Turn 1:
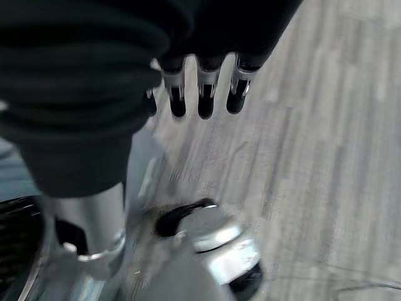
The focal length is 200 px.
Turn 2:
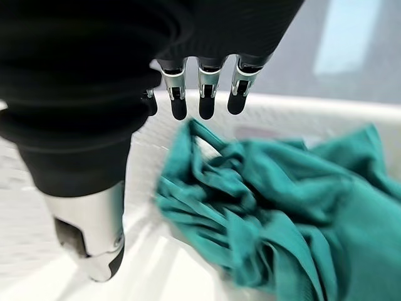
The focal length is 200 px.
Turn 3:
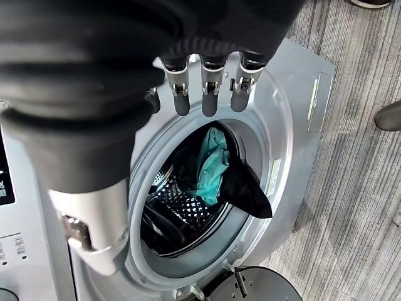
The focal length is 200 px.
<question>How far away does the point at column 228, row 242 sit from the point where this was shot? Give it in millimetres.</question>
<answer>About 470 mm.</answer>
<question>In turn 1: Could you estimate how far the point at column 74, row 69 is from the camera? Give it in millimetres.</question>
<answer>About 43 mm.</answer>
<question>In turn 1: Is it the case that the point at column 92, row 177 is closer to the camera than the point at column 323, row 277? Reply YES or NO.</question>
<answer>YES.</answer>
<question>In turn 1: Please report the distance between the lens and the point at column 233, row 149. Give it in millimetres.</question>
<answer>About 608 mm.</answer>
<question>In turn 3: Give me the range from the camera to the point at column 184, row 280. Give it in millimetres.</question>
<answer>About 400 mm.</answer>
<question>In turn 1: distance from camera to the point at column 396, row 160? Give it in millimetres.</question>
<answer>About 643 mm.</answer>
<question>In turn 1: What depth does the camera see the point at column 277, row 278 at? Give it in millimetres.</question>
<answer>About 556 mm.</answer>
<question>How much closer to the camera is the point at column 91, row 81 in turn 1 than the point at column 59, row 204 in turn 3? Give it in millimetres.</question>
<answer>27 mm.</answer>
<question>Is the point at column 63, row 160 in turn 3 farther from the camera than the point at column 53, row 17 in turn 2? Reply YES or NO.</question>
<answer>YES.</answer>
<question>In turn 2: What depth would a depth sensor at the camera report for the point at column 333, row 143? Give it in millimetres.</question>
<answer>About 194 mm.</answer>
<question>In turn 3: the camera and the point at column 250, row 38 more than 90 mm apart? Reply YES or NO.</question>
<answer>NO.</answer>
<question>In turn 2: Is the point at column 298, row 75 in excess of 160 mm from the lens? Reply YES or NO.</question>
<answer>YES.</answer>
